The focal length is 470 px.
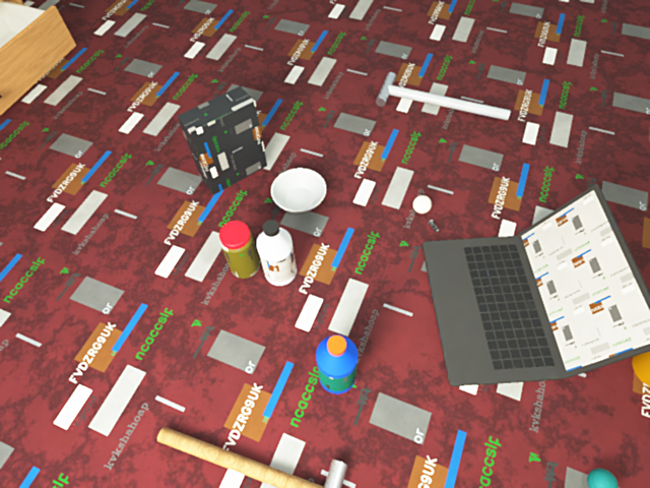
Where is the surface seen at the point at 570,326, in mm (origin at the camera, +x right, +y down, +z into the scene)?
(449, 151, 859)

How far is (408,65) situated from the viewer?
1343mm

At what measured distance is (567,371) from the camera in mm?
846

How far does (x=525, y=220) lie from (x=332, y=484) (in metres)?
0.69

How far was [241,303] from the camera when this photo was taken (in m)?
0.96

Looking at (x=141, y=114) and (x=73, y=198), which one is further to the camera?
(x=141, y=114)

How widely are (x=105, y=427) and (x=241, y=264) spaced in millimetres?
376

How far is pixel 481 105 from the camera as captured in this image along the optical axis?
3.975ft

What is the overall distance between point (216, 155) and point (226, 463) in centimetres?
61.4

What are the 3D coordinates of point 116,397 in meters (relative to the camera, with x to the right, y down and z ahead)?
(-0.384, 0.282, 0.865)

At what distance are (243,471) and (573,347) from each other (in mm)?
615

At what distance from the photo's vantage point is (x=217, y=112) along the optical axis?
968mm

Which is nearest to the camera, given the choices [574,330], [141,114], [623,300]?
[623,300]

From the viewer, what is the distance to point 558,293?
2.939 ft

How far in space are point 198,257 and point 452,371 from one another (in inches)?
22.45

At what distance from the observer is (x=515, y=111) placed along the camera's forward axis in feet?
4.04

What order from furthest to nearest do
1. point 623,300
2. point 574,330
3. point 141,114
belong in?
1. point 141,114
2. point 574,330
3. point 623,300

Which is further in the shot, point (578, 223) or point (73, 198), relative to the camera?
point (73, 198)

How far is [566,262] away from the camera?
35.23 inches

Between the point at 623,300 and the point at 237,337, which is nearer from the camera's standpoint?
the point at 623,300

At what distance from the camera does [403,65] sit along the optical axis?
1344 millimetres

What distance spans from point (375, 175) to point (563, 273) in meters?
0.46

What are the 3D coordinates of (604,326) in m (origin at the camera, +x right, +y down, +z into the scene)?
(0.479, 0.142, 0.804)
